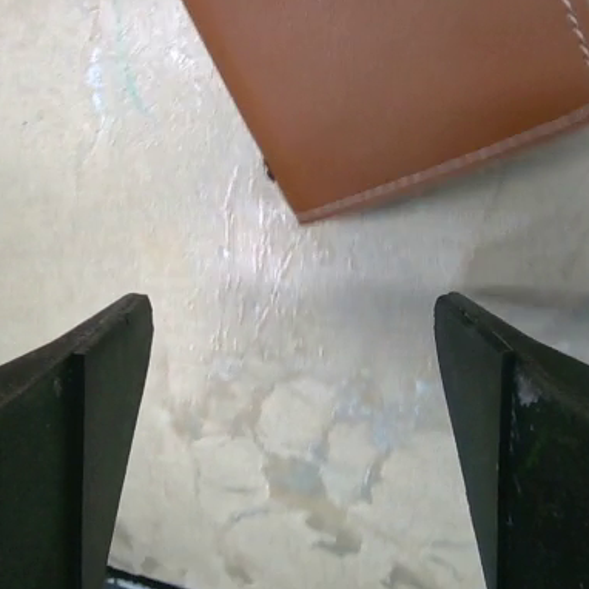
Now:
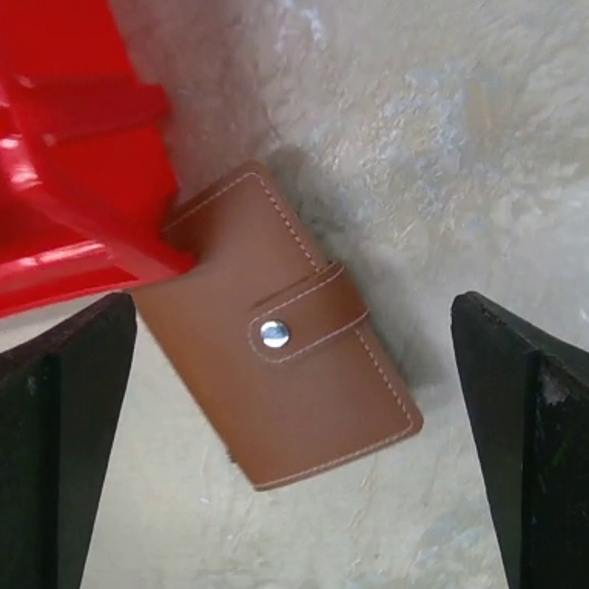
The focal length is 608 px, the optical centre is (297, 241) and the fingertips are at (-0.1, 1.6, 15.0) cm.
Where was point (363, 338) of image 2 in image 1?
out of view
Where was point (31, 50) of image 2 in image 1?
out of view
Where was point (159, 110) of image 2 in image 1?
out of view
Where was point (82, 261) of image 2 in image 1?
out of view
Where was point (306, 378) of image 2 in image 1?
out of view
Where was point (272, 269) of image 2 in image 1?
out of view
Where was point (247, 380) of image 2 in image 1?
[306, 10]
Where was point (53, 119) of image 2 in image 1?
out of view
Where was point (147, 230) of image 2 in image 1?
out of view
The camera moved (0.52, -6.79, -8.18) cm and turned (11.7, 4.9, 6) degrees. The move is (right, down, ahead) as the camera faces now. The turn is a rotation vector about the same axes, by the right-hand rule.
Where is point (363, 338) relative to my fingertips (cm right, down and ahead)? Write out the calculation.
In image 1: out of view, so can't triangulate
Estimated depth: about 19.6 cm
Right of the camera = (x - centre x) * depth / focal length = (363 - 297) * 19.6 / 608 = 2.1 cm
Down from the camera = (y - centre y) * depth / focal length = (338 - 241) * 19.6 / 608 = 3.1 cm
From the fingertips = (right, down, depth) - fingertips = (2.1, 3.1, 19.6) - (-0.1, 1.6, 15.0) = (2.2, 1.5, 4.6) cm
Between the fingers? no
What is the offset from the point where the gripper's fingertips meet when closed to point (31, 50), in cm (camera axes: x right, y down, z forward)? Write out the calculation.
In image 1: out of view, so can't triangulate
Estimated depth: about 15.4 cm
Right of the camera = (x - centre x) * depth / focal length = (31 - 297) * 15.4 / 608 = -6.7 cm
Down from the camera = (y - centre y) * depth / focal length = (50 - 241) * 15.4 / 608 = -4.8 cm
From the fingertips = (right, down, depth) - fingertips = (-6.7, -4.8, 15.4) - (-0.1, 1.6, 15.0) = (-6.6, -6.4, 0.4) cm
Between the fingers? no
